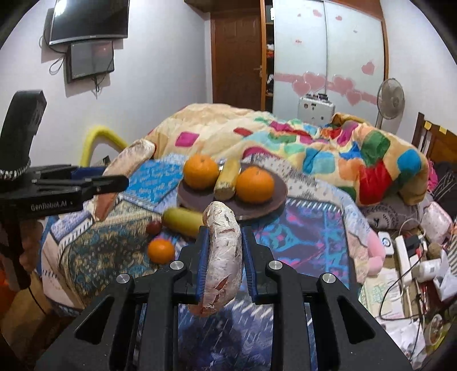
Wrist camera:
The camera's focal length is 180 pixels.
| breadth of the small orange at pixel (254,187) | 2.3 inches |
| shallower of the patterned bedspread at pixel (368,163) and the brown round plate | The brown round plate |
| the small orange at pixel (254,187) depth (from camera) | 10.3 inches |
